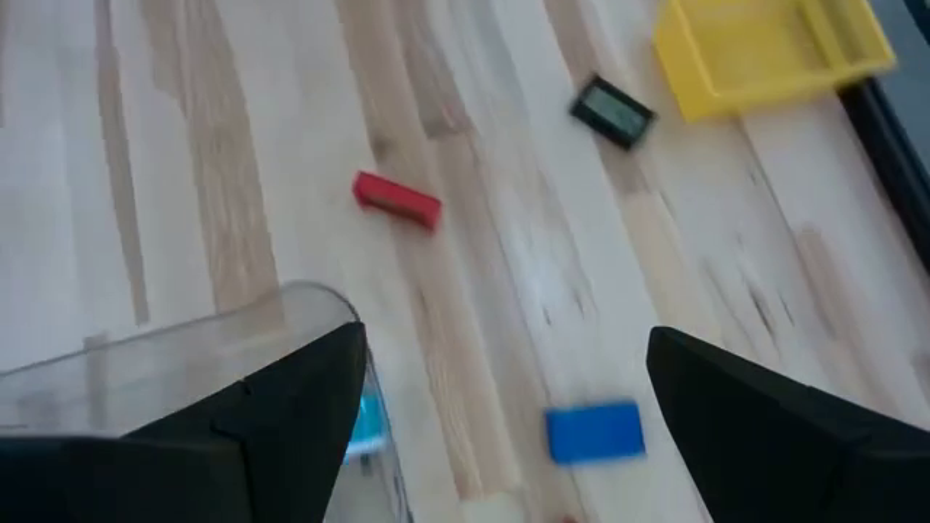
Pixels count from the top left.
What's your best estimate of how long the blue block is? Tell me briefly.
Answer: Around 2.5 inches long.
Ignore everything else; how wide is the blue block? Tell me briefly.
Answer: Looks like 1.5 inches.
